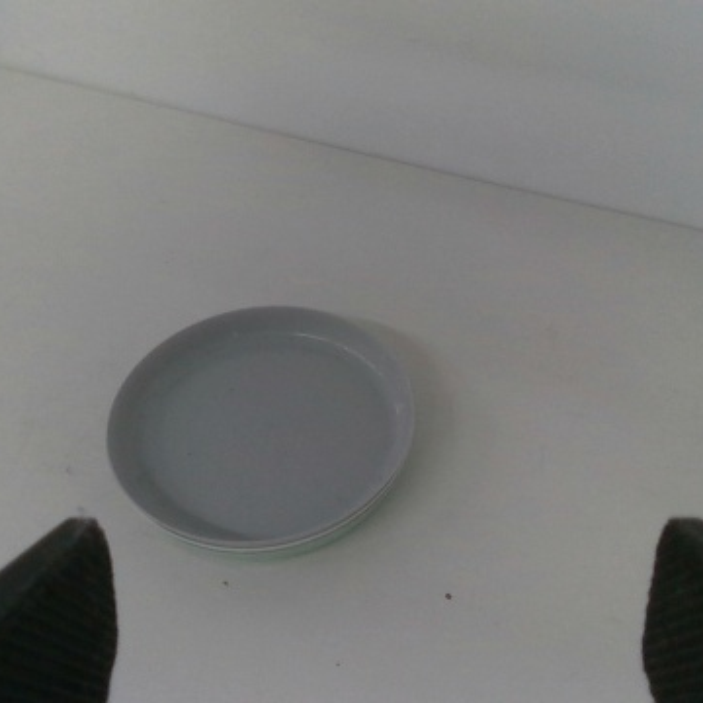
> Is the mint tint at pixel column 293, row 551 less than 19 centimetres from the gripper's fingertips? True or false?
false
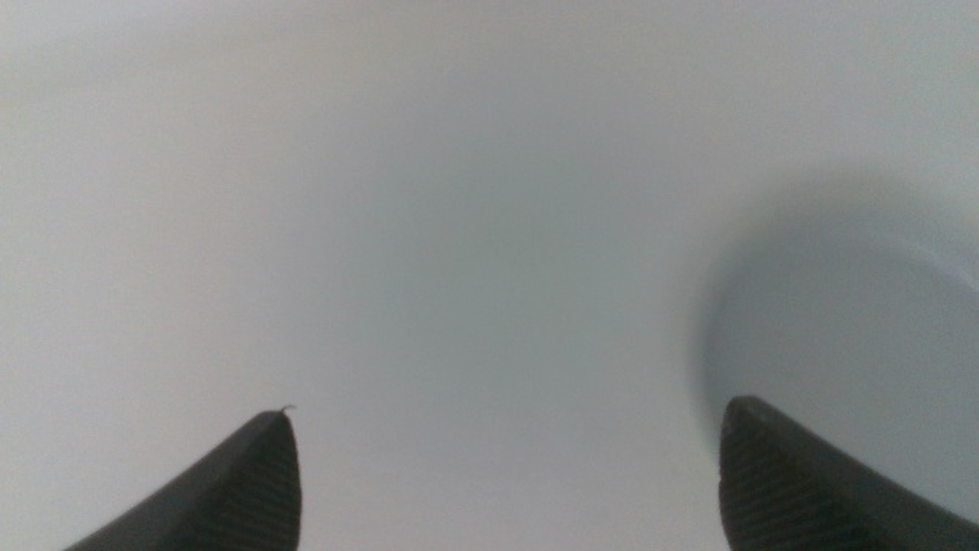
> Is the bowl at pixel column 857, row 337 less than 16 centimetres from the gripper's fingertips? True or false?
false
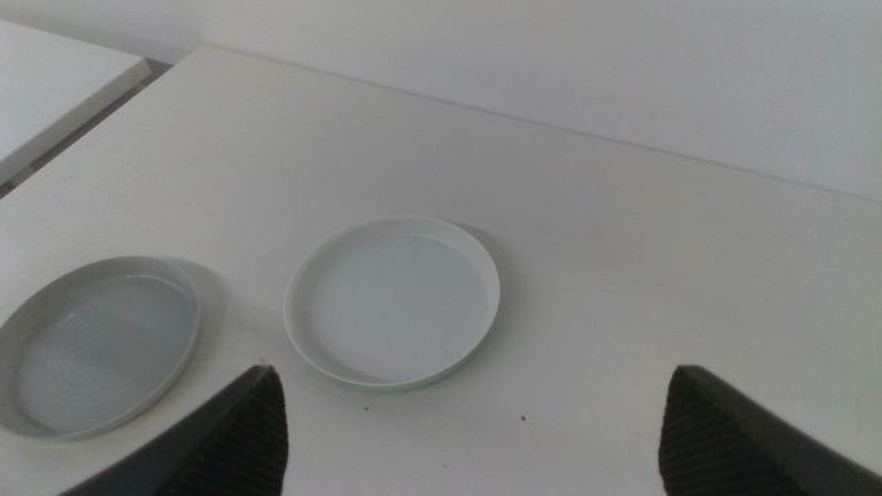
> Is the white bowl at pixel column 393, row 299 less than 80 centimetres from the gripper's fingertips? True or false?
true
